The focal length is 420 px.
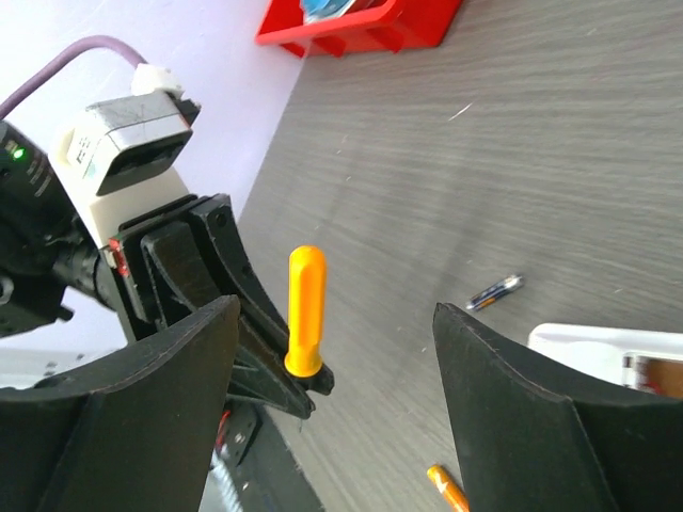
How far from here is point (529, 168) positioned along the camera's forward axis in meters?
0.302

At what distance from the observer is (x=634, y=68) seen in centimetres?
26.2

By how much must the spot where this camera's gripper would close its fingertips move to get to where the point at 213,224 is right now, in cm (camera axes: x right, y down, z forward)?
(-6.5, -3.4, 7.0)

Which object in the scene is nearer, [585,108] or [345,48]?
[585,108]

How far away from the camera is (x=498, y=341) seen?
0.100m

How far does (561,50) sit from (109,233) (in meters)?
0.329

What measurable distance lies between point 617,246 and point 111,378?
0.262 metres

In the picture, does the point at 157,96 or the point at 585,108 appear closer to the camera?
the point at 157,96

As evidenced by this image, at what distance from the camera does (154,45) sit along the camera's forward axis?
0.659 metres

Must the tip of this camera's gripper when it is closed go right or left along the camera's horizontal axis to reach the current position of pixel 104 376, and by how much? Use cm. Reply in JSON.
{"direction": "left", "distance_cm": 4.1}

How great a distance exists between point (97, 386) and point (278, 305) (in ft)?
1.552

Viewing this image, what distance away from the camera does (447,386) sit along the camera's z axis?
0.128 meters

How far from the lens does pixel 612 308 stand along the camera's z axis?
23.3 cm

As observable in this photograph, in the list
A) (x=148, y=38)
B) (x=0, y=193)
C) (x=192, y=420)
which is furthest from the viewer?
(x=148, y=38)

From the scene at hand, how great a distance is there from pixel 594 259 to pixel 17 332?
1.230 ft

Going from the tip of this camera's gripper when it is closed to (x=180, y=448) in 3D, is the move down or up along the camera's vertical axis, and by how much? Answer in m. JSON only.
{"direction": "down", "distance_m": 0.027}

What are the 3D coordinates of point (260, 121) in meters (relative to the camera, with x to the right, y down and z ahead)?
(-0.153, -0.250, 0.773)

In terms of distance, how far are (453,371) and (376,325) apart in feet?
0.867

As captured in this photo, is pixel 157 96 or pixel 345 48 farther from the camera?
pixel 345 48

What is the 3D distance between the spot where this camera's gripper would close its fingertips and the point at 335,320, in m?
0.288

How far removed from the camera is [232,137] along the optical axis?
75.9 cm

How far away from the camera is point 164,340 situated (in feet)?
0.321

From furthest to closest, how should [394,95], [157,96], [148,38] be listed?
[148,38] → [394,95] → [157,96]

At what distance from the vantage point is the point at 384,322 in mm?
375

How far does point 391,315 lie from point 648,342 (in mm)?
202

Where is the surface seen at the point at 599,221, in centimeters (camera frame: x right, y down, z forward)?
(15.6, -2.1, 25.3)

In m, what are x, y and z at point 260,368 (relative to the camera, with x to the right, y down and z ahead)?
(-0.043, 0.059, 0.218)
